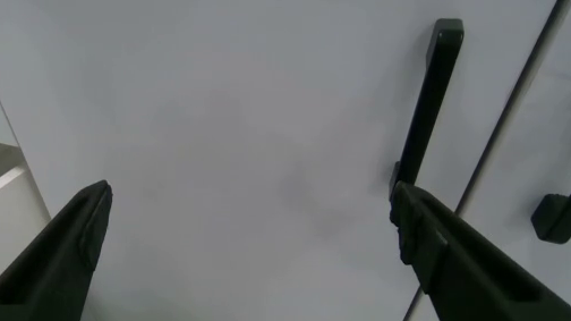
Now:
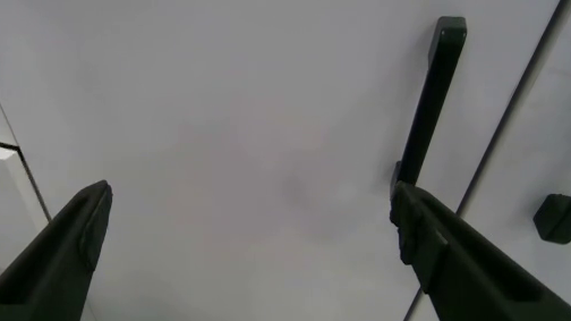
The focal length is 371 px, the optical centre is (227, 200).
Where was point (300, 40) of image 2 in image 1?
[299, 41]
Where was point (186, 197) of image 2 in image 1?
[186, 198]
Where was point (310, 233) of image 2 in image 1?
[310, 233]
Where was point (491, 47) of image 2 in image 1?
[488, 48]
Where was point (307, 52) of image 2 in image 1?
[306, 54]
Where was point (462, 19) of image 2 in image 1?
[459, 21]
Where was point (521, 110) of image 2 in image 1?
[518, 111]
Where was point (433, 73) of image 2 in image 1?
[431, 74]
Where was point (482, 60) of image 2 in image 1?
[479, 61]
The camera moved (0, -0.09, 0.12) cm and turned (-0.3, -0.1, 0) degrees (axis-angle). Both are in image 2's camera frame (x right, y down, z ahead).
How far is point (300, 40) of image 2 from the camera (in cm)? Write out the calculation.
Match in image 1: (299, 41)
Lens distortion: small
Corrected for the turn = (299, 41) rotated by (0.3, 0.1, 0) degrees = (300, 39)
Disparity in y = 39 - 40 = -1 px, too small to triangulate
Depth ≈ 21.2 cm
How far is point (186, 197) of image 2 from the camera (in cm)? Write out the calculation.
Match in image 1: (186, 198)
Lens distortion: small
Corrected for the turn = (186, 198) rotated by (0.3, 0.1, 0) degrees = (187, 196)
Disparity in x = 187 - 186 = 1 px, too small to triangulate
Depth ≈ 32.9 cm
